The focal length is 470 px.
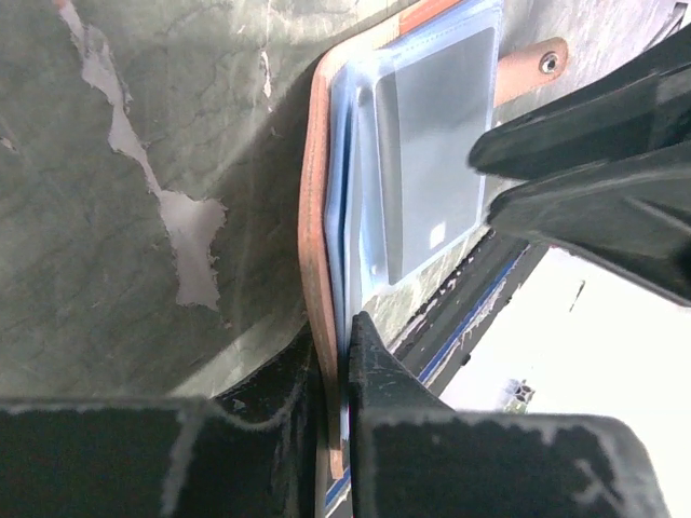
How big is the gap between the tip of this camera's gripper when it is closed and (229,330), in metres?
0.035

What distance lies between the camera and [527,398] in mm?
760

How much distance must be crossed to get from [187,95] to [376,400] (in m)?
0.072

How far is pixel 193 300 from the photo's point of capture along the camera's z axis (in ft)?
0.404

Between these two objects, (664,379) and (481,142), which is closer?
(481,142)

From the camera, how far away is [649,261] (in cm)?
14.5

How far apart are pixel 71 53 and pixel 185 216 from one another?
0.133ft

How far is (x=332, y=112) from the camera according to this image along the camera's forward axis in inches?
4.96

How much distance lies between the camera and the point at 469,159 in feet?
0.489

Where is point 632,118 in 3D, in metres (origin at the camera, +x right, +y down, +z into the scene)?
(0.086, -0.042, 0.136)

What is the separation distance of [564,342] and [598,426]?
3.305ft

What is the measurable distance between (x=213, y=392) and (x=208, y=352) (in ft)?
0.054

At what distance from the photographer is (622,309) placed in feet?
3.108

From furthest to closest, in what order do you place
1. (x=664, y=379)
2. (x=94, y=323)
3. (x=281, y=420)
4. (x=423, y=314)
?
1. (x=664, y=379)
2. (x=423, y=314)
3. (x=94, y=323)
4. (x=281, y=420)

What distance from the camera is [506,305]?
1.329 ft

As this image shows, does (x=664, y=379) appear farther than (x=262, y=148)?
Yes

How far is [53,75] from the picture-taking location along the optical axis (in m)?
0.079

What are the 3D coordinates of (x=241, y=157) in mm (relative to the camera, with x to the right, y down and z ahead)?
(-26, -25, 116)

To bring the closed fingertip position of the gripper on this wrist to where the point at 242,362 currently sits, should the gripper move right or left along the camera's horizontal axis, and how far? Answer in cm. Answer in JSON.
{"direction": "left", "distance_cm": 3.2}

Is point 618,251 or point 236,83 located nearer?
point 236,83

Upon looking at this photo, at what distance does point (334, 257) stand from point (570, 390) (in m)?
0.905

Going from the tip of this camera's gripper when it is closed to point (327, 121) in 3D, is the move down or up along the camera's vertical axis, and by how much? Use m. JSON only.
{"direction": "up", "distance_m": 0.055}

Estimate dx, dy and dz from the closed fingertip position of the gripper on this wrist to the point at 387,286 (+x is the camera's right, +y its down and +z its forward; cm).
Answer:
(1.7, -0.7, 3.9)

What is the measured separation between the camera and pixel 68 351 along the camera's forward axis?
0.101 m

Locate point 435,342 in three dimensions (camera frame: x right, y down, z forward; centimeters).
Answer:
(5.7, 5.3, 29.3)

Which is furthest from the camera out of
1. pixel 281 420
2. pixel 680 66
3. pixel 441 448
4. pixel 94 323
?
pixel 680 66

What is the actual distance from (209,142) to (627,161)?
105 millimetres
